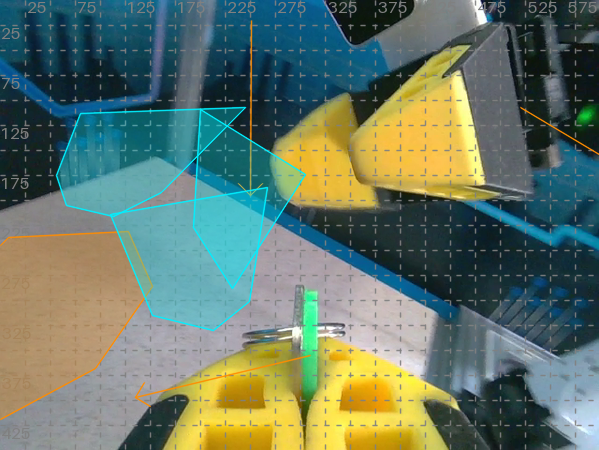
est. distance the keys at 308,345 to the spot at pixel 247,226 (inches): 27
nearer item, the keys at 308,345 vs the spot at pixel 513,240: keys at 308,345
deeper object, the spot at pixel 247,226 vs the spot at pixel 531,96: spot at pixel 247,226
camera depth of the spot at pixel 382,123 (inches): 4
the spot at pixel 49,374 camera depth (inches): 16
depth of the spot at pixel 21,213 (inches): 23
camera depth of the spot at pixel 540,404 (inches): 15
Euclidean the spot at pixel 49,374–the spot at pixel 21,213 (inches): 12
